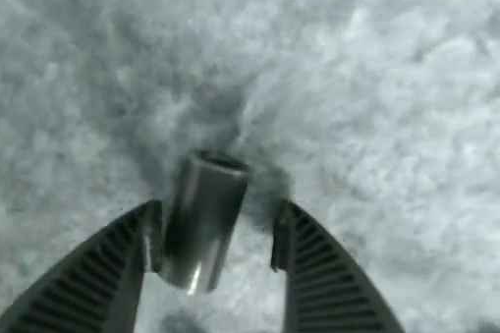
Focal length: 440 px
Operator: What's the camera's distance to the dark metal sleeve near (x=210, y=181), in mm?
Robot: 117 mm
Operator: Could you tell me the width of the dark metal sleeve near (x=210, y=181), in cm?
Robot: 1.8 cm
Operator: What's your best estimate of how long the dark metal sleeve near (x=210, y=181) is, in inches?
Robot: 1.5 in
